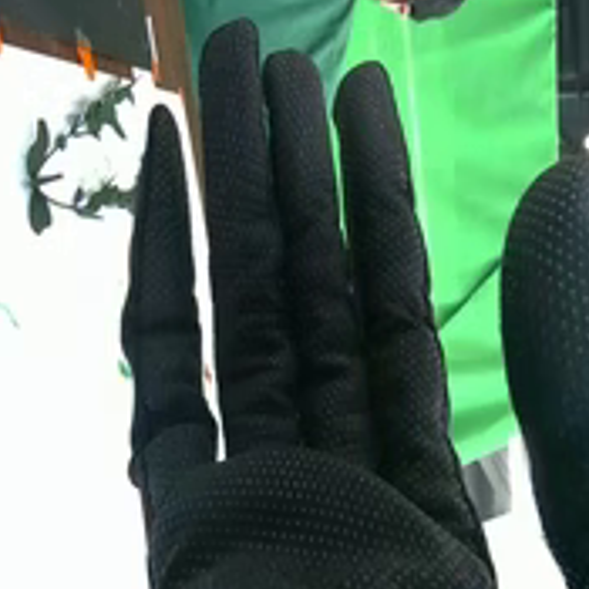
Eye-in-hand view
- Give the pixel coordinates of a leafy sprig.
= (38, 210)
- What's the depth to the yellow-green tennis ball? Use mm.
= Not in this picture
